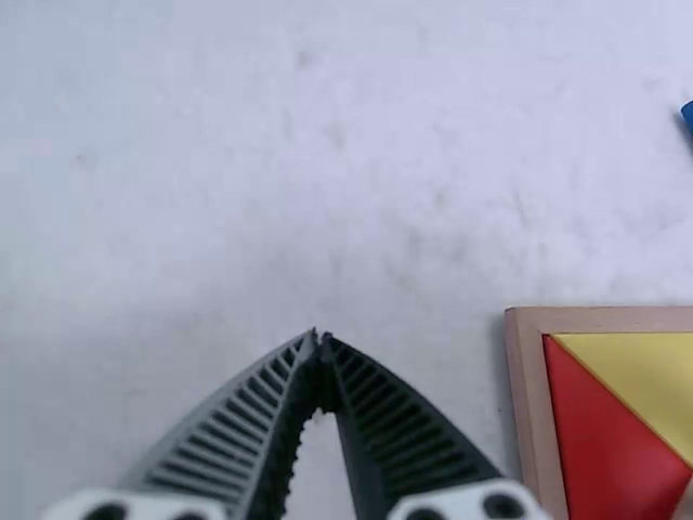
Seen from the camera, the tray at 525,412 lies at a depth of 15.1 centimeters.
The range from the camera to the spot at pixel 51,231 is 14.4 centimeters.
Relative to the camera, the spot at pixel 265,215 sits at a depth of 15.7 centimeters.
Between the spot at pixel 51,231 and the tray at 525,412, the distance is 15.1 centimeters.
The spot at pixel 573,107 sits 19.0 centimeters from the camera.
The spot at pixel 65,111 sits 15.4 centimeters from the camera.
